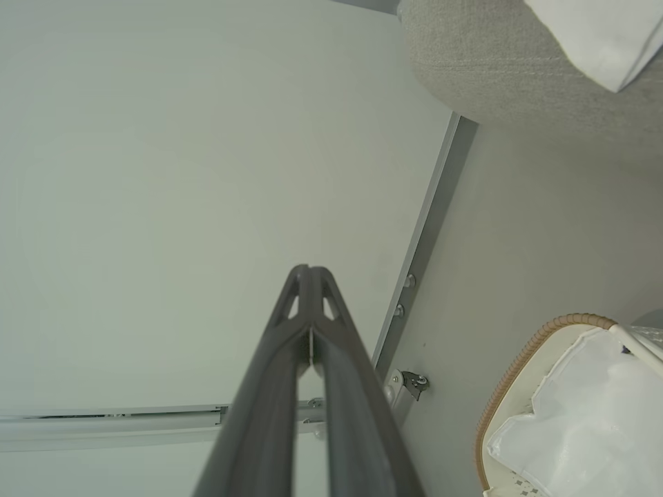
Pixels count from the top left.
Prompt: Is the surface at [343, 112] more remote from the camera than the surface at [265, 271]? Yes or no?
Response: no

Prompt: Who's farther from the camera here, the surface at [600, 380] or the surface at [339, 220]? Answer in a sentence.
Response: Looking at the surface at [600, 380] and the surface at [339, 220], the one further back is the surface at [339, 220].

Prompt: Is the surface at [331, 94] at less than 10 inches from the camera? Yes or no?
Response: no

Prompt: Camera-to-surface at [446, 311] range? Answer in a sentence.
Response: The surface at [446, 311] sits 30.9 inches from the camera.

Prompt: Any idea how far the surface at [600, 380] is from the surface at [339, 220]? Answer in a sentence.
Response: The segment joining the surface at [600, 380] and the surface at [339, 220] has a length of 18.8 inches.

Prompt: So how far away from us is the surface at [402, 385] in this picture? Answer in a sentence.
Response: The surface at [402, 385] is at a depth of 32.4 inches.

